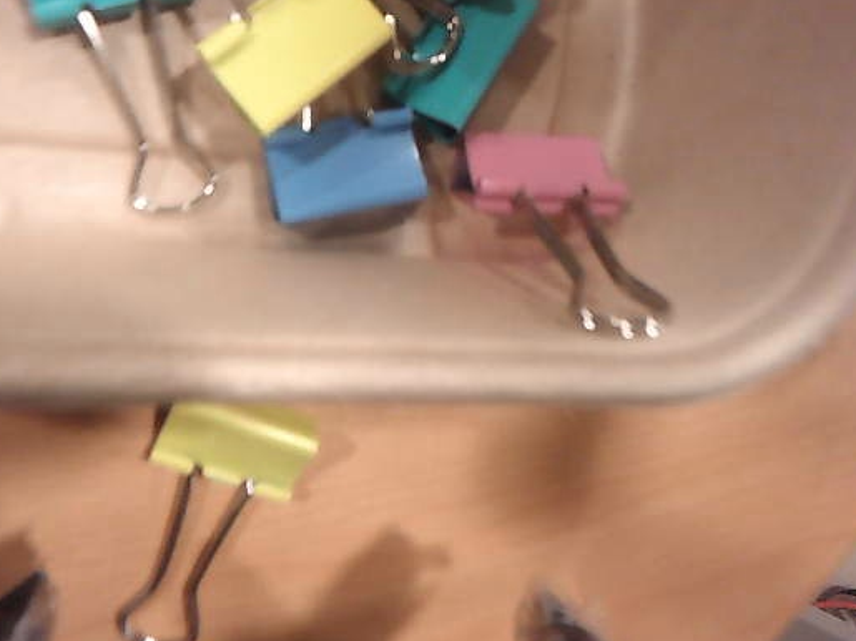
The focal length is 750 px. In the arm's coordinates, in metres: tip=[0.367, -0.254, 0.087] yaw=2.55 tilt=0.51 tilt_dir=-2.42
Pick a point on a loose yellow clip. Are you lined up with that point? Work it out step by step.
Loose yellow clip: pixel (230, 449)
Spot straight below the gripper: (275, 507)
Error right in the picture ≈ -0.008 m
Error up in the picture ≈ 0.012 m
Picture right, in the arm's axes = (cos(yaw), sin(yaw)) = (cos(2.55), sin(2.55)) = (-0.830, 0.558)
Picture up, in the arm's axes = (-sin(yaw), cos(yaw)) = (-0.558, -0.830)
Move = error right × picture right + error up × picture up = -0.008 × (-0.830, 0.558) + 0.012 × (-0.558, -0.830) = (0.000, -0.014) m
Goal = tip + move = (0.367, -0.254) + (0.000, -0.014) = (0.367, -0.268) m
Distance to move = √(0.000² + (-0.014)²) = 0.014 m
Lined up (within 0.02 m)? 0.014 < 0.02, so yes
